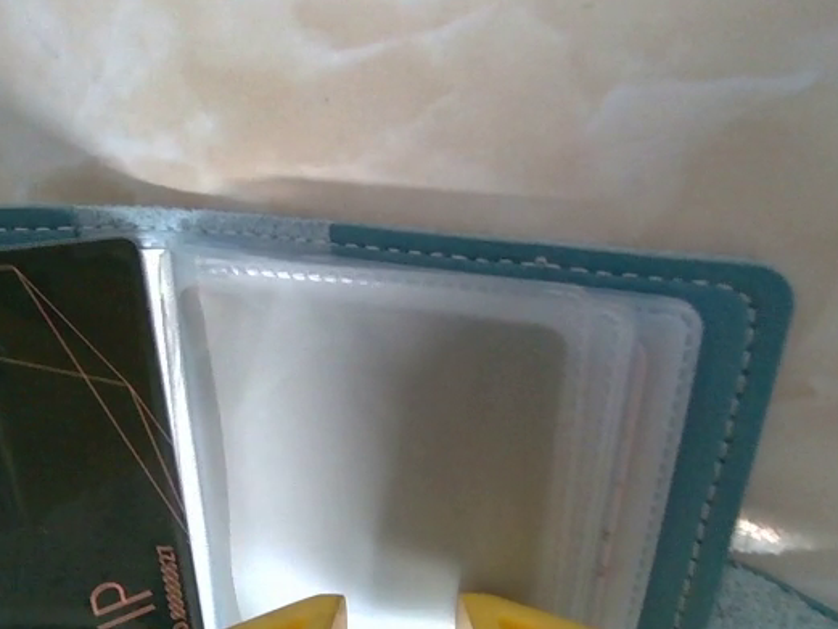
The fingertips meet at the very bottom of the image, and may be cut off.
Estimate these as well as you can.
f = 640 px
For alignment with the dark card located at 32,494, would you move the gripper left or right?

Left

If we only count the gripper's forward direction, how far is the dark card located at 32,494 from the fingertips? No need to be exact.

1 cm

